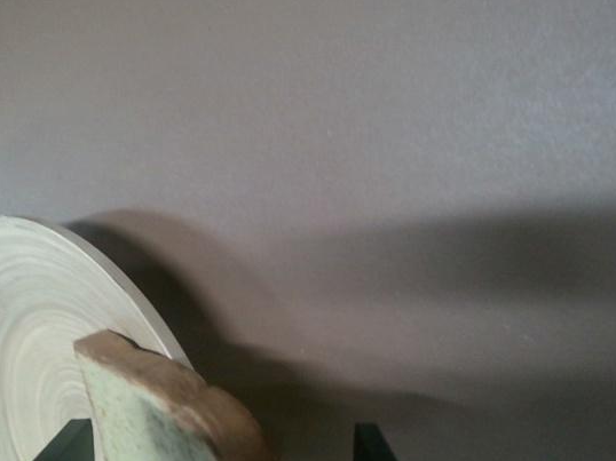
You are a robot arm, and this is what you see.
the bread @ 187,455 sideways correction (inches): left by 0.5
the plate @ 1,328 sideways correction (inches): left by 6.6
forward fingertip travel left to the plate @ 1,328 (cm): 15.1
